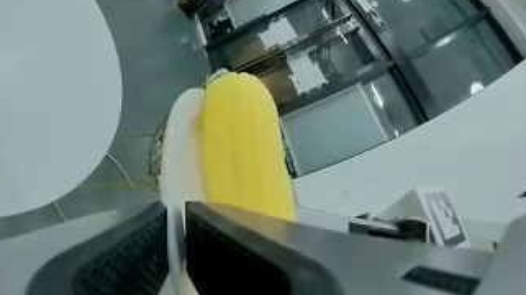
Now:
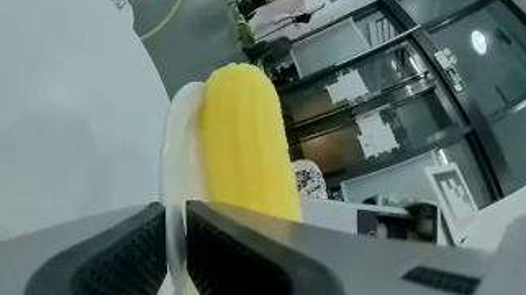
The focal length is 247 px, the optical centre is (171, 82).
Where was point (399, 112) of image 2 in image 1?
[326, 52]
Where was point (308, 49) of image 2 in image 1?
[240, 1]
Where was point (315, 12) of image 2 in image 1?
out of view
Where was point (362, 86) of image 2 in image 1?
[292, 31]
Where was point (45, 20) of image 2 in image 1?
out of view
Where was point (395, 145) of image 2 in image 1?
[324, 81]
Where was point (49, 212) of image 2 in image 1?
[33, 62]
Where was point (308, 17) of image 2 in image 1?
out of view
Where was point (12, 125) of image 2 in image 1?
[6, 14]
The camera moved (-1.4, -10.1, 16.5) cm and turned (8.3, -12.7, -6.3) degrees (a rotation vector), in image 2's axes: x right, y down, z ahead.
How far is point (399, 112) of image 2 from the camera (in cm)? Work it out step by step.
Match in image 1: (326, 52)
Lens distortion: too large to triangulate
Depth ≈ 250.2 cm
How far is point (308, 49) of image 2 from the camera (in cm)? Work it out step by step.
Match in image 1: (240, 1)
Lens distortion: too large to triangulate
Depth ≈ 381.3 cm
